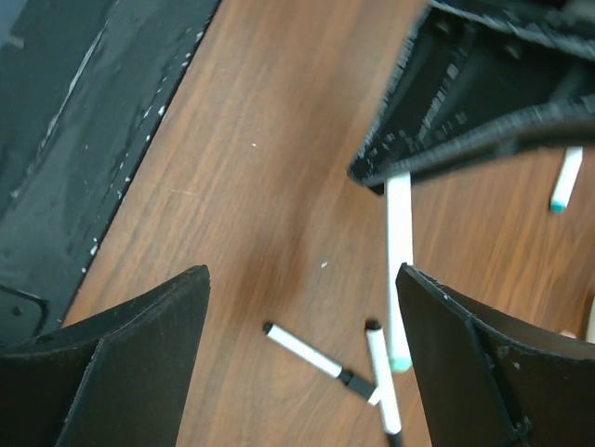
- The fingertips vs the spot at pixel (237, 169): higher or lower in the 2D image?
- Lower.
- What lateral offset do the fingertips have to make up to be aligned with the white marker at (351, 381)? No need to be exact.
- 4 cm to the right.
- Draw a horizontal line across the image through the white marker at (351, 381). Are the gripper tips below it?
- No.
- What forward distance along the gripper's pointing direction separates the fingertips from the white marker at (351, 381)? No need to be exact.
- 1 cm.
